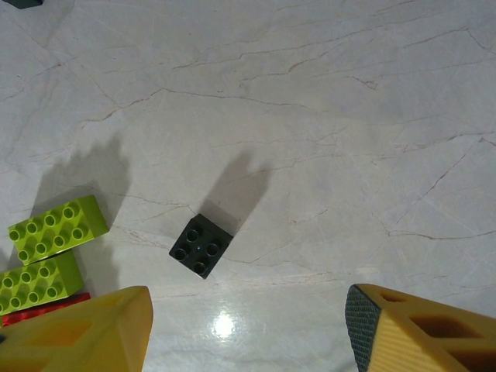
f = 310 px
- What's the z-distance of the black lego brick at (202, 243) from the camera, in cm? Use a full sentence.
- From the lens, the black lego brick at (202, 243) is about 20.7cm away.
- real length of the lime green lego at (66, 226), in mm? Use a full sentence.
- Physically, the lime green lego at (66, 226) is about 68mm in length.
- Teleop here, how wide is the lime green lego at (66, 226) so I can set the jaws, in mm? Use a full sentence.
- From the image, the width of the lime green lego at (66, 226) is estimated at 31mm.
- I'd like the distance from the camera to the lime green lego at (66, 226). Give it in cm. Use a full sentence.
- From the viewpoint of this photo, the lime green lego at (66, 226) is 21.9cm away.
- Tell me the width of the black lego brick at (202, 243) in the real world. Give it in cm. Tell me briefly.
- In reality, the black lego brick at (202, 243) is 3.0cm wide.
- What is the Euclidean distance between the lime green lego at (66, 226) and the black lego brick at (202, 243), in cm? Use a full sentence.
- The estimated distance from the black lego brick at (202, 243) to the lime green lego at (66, 226) is 10.2cm.
